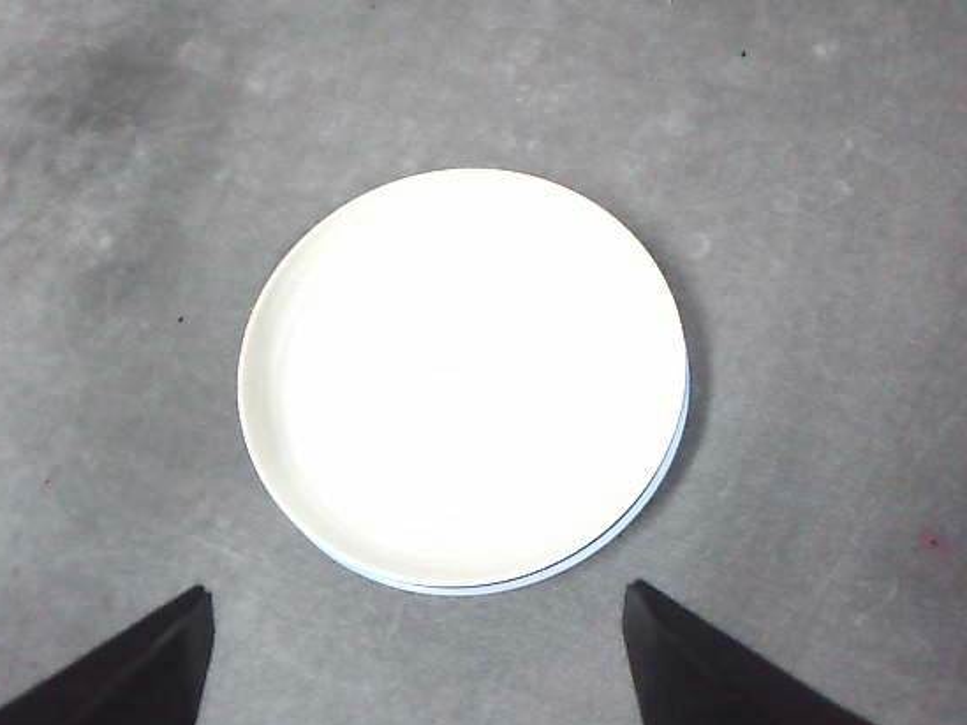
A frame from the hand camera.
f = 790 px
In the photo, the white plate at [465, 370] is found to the right of the gripper.
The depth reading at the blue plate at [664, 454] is thirty-three centimetres.
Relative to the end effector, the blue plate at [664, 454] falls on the right.
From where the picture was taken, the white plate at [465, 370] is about thirty-nine centimetres away.
